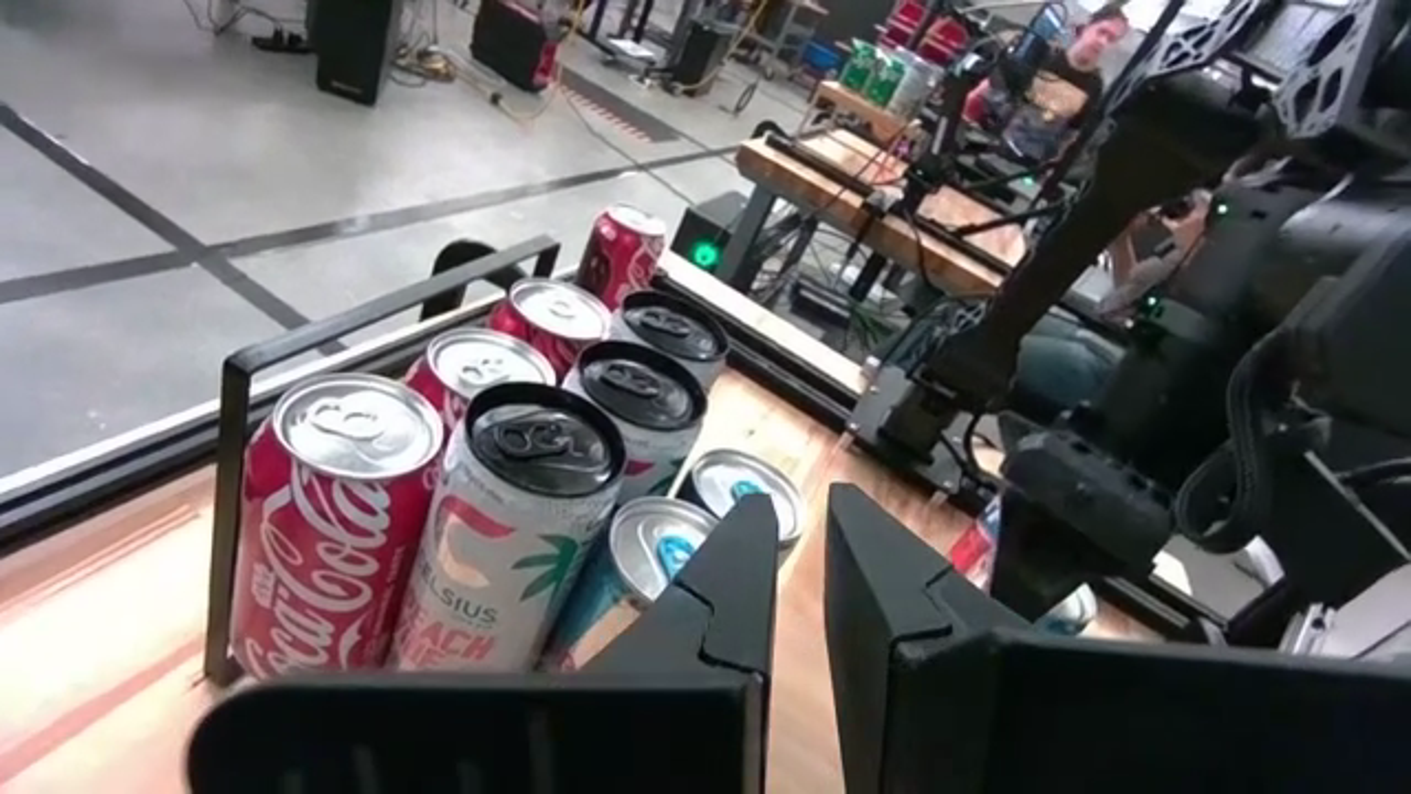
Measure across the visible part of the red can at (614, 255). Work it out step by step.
Physical span ≈ 6.3 cm
Edge pixels: (588, 246), (654, 270)
Span in the image = √((654 − 588)² + (270 − 246)²) = 70 px
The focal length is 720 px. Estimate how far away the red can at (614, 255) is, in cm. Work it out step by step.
Distance = focal length × physical span / span in the image = 720 × 6.3 / 70 = 64.8 cm
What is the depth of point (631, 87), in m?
5.277
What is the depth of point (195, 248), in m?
1.962
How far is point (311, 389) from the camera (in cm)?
25.4
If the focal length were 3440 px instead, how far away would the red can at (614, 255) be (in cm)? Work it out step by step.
Distance = focal length × physical span / span in the image = 3440 × 6.3 / 70 = 309.6 cm
